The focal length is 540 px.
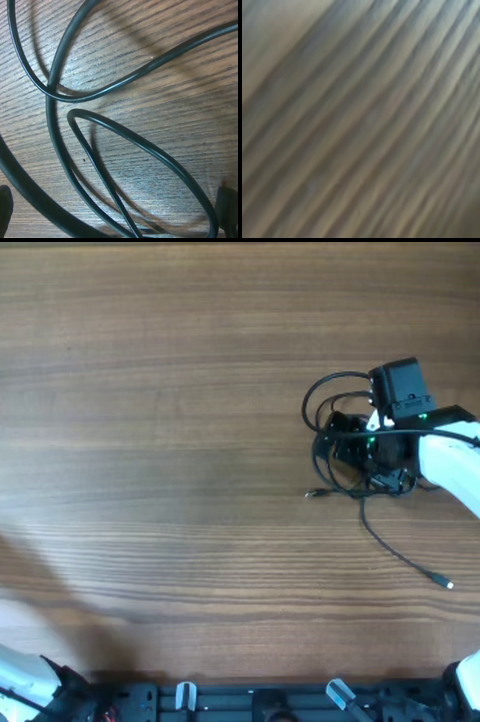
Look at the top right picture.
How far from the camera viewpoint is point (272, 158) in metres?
0.158

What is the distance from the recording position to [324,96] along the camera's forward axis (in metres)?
0.155

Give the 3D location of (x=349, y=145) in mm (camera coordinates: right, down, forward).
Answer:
(-3, 7, 157)

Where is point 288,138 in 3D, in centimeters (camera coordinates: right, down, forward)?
(-1.9, 0.5, 15.7)

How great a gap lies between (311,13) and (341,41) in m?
0.011

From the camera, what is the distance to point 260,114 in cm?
15.6

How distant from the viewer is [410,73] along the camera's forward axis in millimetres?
153

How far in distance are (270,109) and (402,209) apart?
1.86 inches

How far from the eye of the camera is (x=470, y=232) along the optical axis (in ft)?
0.527

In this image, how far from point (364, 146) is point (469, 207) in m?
0.036

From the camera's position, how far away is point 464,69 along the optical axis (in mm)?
153

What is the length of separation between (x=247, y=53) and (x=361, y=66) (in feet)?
0.101

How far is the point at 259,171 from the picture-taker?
15.9 centimetres

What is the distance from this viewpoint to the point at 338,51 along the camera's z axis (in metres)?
0.153

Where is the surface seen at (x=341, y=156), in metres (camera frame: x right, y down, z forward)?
(-0.005, 0.010, 0.158)

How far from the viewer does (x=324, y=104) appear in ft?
0.510

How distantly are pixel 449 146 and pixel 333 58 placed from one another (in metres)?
0.042
